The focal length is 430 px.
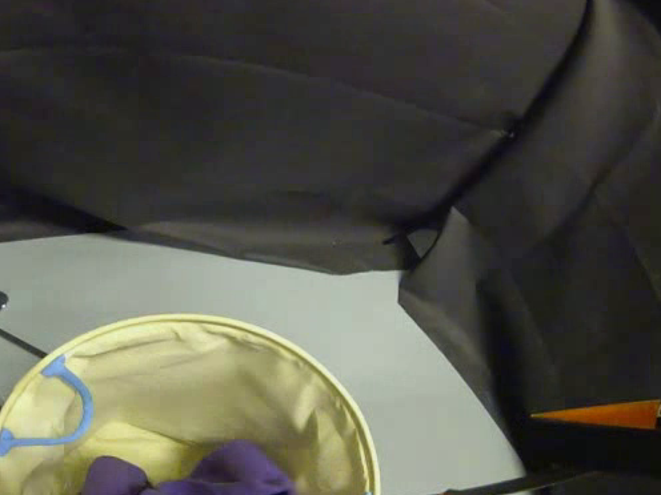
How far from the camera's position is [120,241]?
0.854m

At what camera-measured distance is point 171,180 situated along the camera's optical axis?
2.348 ft

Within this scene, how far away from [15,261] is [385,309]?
88.4 centimetres

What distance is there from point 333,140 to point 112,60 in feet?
1.326

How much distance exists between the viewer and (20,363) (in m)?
0.584

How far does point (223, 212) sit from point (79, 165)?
298 millimetres

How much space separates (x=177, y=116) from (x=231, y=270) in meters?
0.429

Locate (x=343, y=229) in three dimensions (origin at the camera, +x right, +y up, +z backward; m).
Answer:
(0.031, 0.046, -0.989)

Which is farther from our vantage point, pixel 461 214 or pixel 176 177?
pixel 461 214

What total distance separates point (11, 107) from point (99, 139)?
0.514 feet

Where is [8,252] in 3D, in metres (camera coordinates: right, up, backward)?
(-0.683, 0.015, -0.732)

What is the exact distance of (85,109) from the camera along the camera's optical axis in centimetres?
54.9

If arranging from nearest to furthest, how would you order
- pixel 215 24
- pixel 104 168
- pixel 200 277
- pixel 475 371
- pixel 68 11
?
pixel 68 11, pixel 215 24, pixel 104 168, pixel 200 277, pixel 475 371

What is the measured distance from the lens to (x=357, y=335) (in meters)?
0.981

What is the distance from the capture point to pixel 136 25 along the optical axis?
472mm

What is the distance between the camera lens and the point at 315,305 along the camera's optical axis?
38.24 inches

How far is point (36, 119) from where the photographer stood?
522 millimetres

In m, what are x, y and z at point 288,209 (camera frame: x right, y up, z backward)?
(-0.083, 0.087, -0.881)

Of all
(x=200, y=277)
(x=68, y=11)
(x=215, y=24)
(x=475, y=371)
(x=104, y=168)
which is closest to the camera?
(x=68, y=11)

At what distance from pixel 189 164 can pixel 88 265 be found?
34.6 cm

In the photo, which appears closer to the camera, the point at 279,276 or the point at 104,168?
the point at 104,168

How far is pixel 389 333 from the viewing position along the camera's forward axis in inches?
40.52
